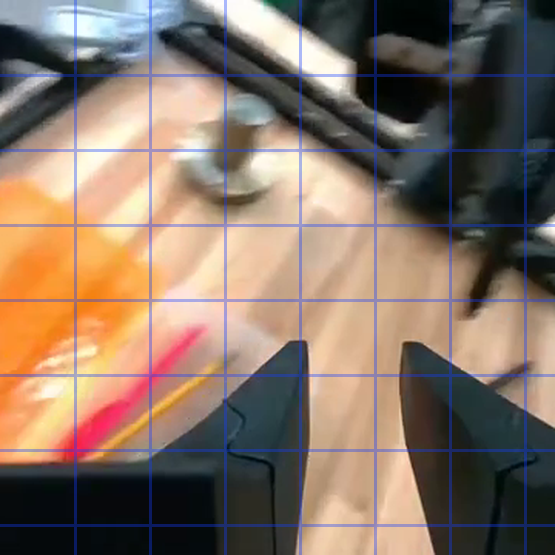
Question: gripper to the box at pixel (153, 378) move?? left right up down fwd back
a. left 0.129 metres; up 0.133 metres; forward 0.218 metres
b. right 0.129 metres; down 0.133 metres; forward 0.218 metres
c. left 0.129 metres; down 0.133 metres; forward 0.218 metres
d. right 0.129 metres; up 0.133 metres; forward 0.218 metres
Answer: c

